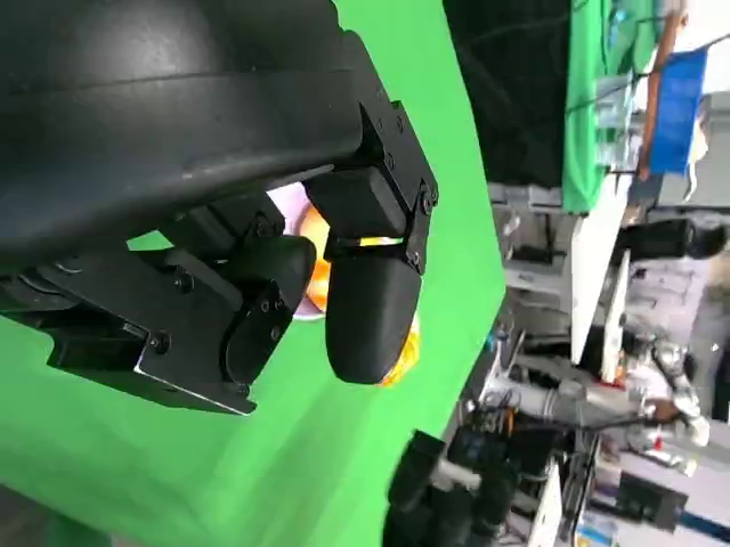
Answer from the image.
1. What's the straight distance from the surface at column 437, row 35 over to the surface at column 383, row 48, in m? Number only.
0.116
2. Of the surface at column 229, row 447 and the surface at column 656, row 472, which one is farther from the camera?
surface at column 656, row 472
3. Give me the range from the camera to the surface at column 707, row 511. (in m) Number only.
2.911
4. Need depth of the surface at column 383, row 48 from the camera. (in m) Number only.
0.435
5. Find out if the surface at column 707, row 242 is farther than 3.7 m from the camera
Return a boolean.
false
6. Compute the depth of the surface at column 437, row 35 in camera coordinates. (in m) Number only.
0.514
